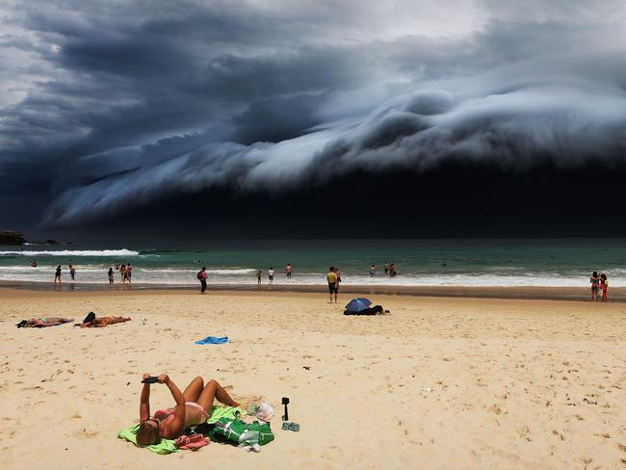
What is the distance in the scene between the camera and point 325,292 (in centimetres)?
3594

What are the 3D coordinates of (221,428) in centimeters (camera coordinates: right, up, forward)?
(-132, -281, 714)

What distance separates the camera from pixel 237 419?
7398 mm

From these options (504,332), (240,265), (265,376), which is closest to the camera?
(265,376)

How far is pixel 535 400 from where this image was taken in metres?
8.65

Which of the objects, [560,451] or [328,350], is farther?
[328,350]

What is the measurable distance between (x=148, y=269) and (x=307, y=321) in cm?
5272

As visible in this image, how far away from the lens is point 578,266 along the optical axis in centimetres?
6506

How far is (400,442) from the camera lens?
7.10 metres

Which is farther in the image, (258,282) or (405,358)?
(258,282)

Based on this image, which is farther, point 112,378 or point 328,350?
point 328,350

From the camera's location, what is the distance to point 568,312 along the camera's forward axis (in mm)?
23000

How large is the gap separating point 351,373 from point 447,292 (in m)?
26.3

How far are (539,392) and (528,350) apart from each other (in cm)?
367

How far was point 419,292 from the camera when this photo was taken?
35.6 m

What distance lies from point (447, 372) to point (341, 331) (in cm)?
639

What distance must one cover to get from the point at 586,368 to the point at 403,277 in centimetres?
3910

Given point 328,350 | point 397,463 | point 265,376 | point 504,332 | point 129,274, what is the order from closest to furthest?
point 397,463
point 265,376
point 328,350
point 504,332
point 129,274

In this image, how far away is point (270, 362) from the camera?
11273mm

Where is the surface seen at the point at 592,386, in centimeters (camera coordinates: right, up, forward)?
(529, -287, 929)

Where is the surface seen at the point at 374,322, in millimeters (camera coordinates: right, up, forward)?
(2336, -3330, 18781)

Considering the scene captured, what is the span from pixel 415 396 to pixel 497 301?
2177 centimetres

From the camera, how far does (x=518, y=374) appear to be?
33.4 feet
